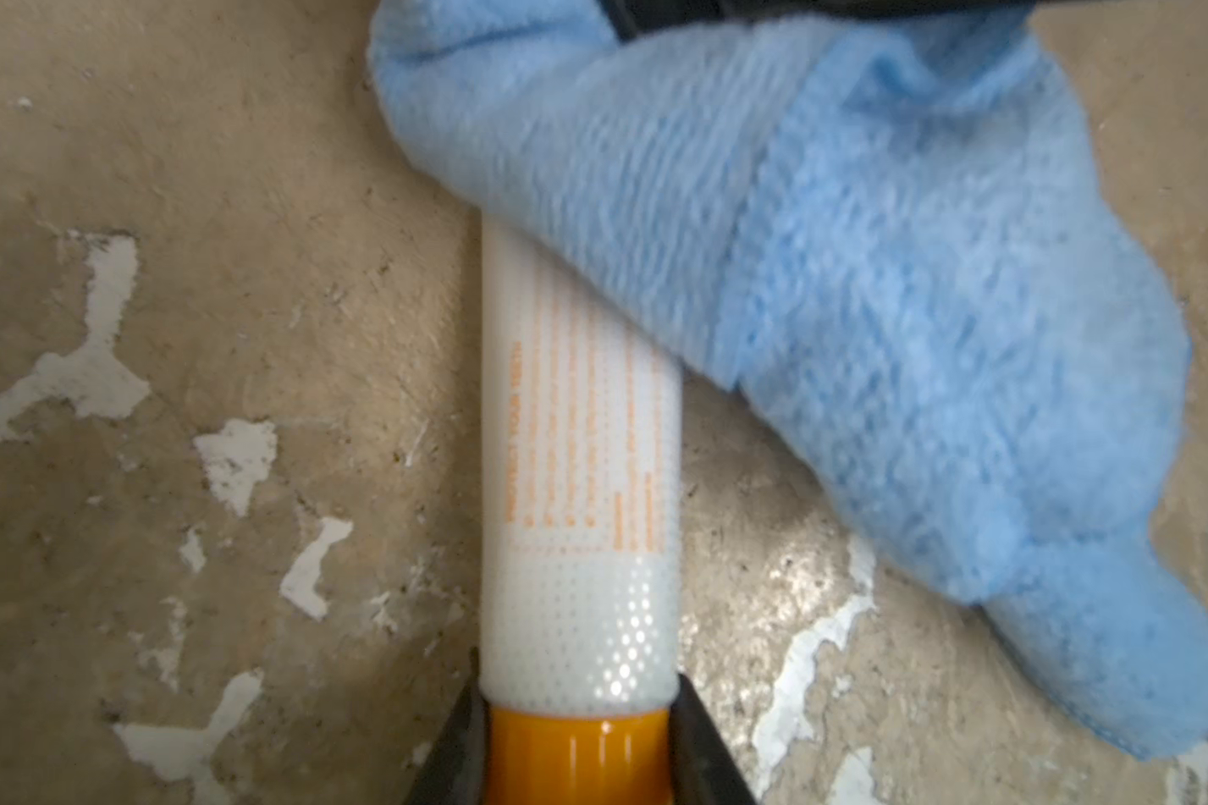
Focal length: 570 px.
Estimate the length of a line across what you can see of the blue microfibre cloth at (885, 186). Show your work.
Actual span: about 6.5 cm
Endpoints: (719, 385), (1024, 21)
Span in the image = sqrt((1024 - 719)^2 + (385 - 21)^2) = 475 px
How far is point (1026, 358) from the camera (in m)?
0.072
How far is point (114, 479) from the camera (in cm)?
9.9
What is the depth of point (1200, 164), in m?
0.152
